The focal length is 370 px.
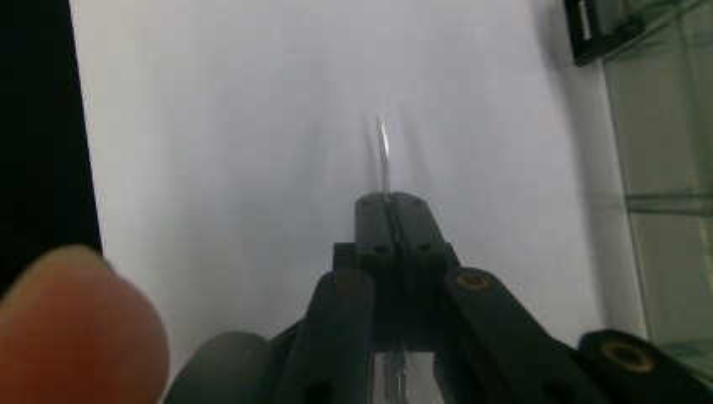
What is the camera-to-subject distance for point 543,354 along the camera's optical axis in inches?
2.12

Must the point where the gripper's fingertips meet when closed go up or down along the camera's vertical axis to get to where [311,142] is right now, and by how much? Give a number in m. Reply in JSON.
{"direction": "up", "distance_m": 0.029}

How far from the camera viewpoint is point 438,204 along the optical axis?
125mm

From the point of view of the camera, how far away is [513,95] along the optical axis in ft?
0.40

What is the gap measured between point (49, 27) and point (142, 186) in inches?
2.75

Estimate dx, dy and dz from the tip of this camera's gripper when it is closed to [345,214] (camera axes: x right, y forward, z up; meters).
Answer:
(-0.012, 0.015, 0.004)

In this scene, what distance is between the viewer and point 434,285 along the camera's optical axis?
78mm

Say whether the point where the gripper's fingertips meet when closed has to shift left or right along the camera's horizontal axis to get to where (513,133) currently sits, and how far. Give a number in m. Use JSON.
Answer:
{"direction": "right", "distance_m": 0.044}

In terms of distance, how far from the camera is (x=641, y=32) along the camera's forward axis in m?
0.09

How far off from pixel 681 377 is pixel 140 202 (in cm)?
15.3

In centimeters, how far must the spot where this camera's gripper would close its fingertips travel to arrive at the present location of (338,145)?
3.5

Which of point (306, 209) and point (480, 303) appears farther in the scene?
point (306, 209)

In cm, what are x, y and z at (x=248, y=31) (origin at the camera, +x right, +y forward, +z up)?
(-3.8, 13.0, 6.1)

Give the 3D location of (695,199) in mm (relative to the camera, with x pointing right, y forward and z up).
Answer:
(83, 89, 1)

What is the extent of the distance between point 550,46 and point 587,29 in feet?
0.04

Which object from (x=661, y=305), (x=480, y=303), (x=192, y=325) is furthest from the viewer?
(x=192, y=325)

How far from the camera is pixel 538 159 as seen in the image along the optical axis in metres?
0.12

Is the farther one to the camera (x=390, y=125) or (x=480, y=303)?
(x=390, y=125)

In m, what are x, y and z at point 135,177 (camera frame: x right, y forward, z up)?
(-0.082, 0.135, 0.009)

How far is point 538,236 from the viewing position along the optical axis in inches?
4.79

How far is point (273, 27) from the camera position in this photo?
0.13 metres

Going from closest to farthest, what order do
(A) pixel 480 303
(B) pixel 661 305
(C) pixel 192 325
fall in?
(A) pixel 480 303
(B) pixel 661 305
(C) pixel 192 325

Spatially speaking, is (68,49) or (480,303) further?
(68,49)

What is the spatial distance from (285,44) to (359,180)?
0.181 ft

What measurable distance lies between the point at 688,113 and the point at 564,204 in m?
0.04

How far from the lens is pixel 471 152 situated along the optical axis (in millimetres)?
123

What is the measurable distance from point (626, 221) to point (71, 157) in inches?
7.81
